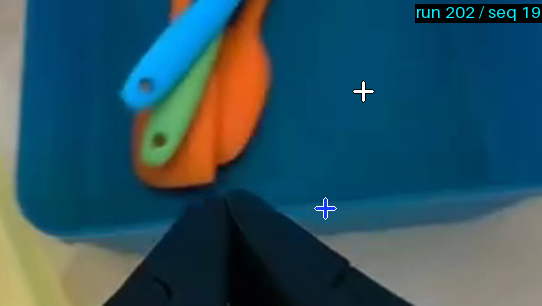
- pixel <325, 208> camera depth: 20 cm.
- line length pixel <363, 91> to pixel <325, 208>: 8 cm.
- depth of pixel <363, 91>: 27 cm.
